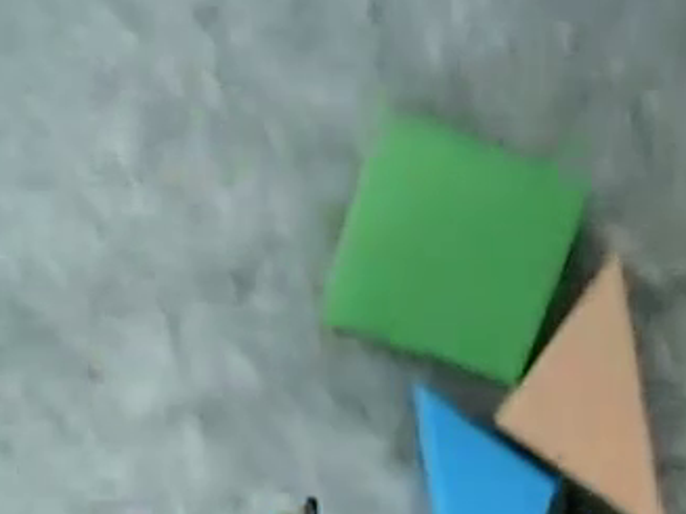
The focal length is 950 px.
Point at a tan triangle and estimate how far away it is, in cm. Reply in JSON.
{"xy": [575, 412], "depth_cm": 15.3}
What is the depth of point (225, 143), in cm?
15.6
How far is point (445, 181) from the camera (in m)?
0.149
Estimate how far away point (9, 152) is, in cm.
15.5
